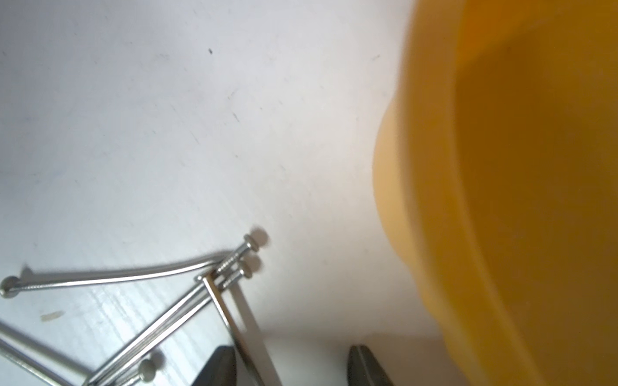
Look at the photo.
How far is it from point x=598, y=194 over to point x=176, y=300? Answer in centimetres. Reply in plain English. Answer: Around 14.1 centimetres, point to point.
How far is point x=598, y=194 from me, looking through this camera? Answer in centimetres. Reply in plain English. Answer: The camera is 10.1 centimetres from point x=598, y=194.
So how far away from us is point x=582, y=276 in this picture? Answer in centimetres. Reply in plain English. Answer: The depth is 9.9 centimetres.
